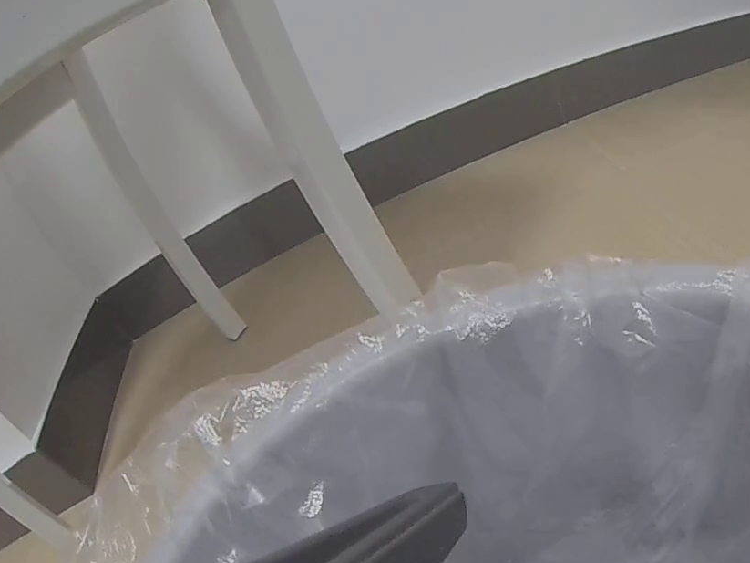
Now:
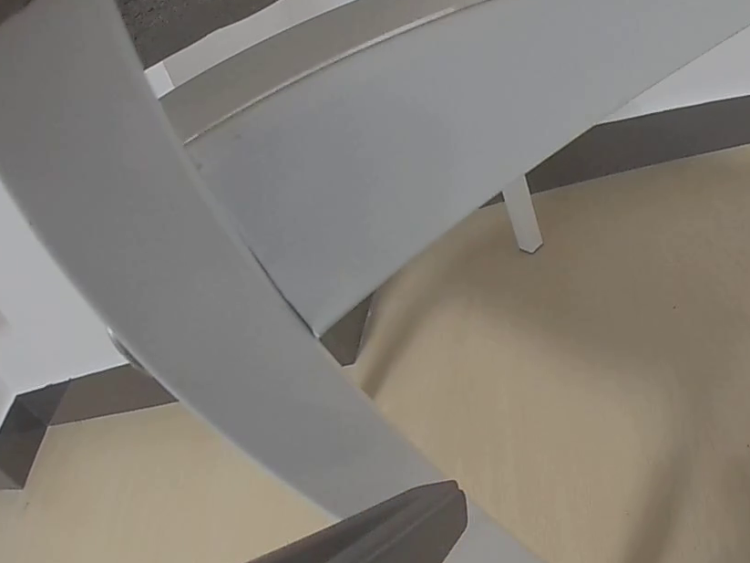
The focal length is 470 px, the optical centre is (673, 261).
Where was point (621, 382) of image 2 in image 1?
hidden
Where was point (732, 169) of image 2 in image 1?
[450, 194]
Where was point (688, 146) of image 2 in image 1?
[404, 179]
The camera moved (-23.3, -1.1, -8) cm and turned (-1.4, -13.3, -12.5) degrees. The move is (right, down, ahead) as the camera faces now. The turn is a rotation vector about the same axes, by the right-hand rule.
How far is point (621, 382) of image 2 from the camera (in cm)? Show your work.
Match in image 1: hidden, so can't triangulate
Depth by eye ~ 47.4 cm
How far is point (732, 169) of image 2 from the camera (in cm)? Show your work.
Match in image 1: (450, 194)
Lens distortion: too large to triangulate
Depth by eye ~ 76.3 cm
